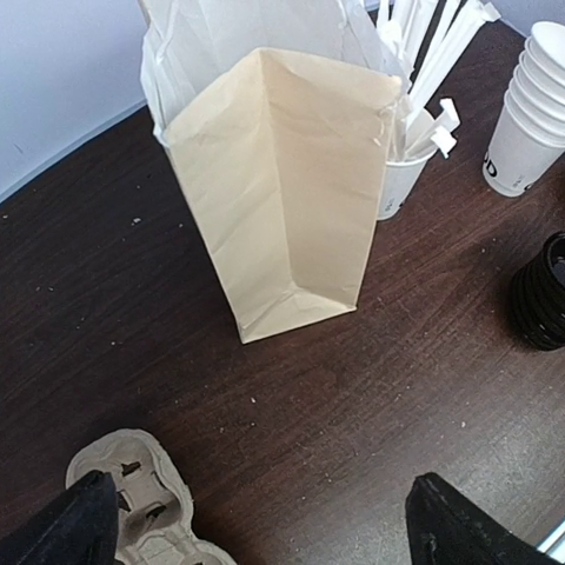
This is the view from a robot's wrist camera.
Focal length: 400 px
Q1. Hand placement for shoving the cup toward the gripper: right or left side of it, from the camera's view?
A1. right

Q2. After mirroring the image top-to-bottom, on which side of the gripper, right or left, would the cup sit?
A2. right

